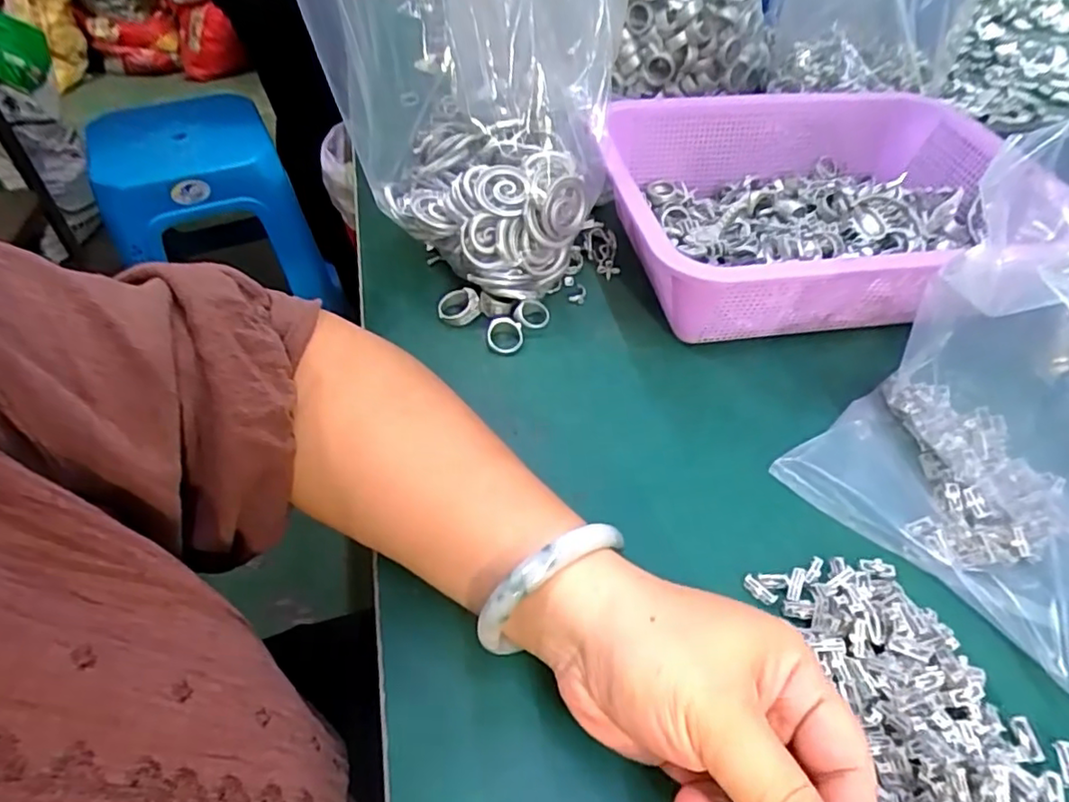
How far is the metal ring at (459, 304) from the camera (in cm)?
41.8
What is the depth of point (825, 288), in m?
0.402
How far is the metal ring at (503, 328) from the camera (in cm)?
40.4
